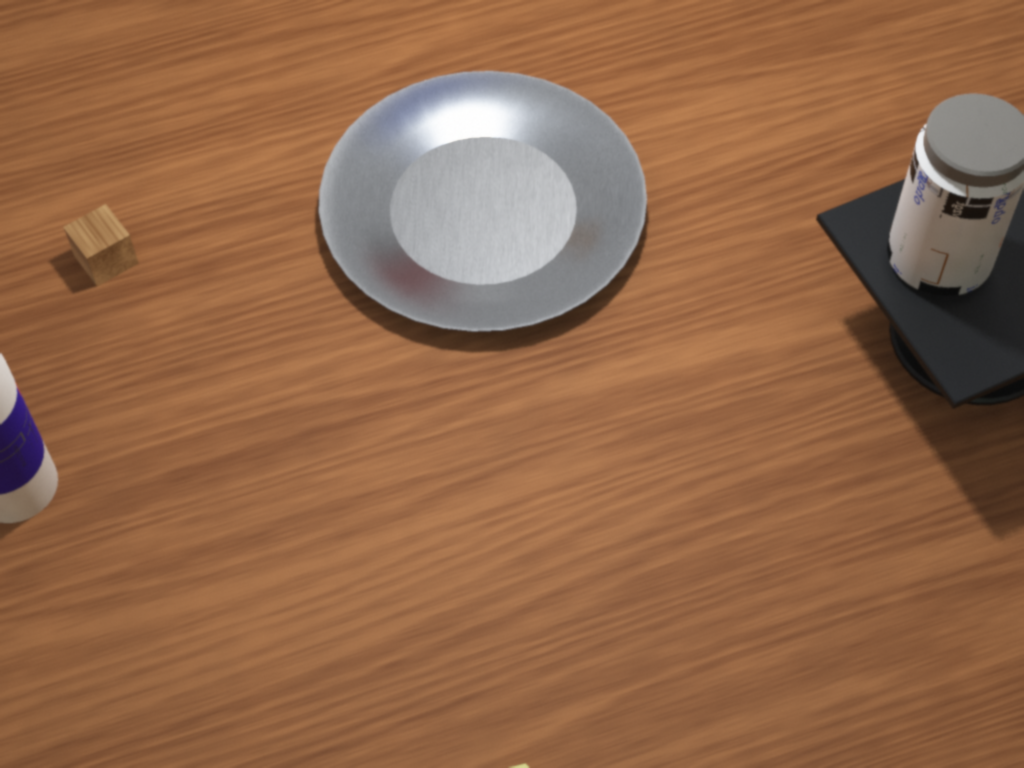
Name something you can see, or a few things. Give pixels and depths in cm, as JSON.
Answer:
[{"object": "jar", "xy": [958, 195], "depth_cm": 107.8}, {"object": "cube", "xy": [101, 245], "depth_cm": 128.2}]

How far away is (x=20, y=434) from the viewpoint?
113.6 cm

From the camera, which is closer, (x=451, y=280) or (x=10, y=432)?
(x=10, y=432)

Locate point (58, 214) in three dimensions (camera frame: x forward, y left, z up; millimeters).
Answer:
(1342, 348, 130)

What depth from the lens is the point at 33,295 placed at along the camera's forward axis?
1.303 metres

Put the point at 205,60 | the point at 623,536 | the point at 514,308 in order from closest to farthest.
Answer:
the point at 623,536 < the point at 514,308 < the point at 205,60

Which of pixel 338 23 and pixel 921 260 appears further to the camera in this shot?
pixel 338 23

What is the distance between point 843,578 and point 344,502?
343 millimetres

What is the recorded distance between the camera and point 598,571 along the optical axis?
3.867ft

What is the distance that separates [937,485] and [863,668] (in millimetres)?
150

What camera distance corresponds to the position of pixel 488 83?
1.385 m

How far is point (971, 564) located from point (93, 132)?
0.745m

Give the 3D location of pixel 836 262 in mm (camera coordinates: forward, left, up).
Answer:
(1312, -243, 91)

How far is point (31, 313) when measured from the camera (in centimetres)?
129.4

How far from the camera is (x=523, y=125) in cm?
137.4

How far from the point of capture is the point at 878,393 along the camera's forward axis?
49.25 inches

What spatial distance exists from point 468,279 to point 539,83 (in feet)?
0.611

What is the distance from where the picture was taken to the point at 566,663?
1.144 meters
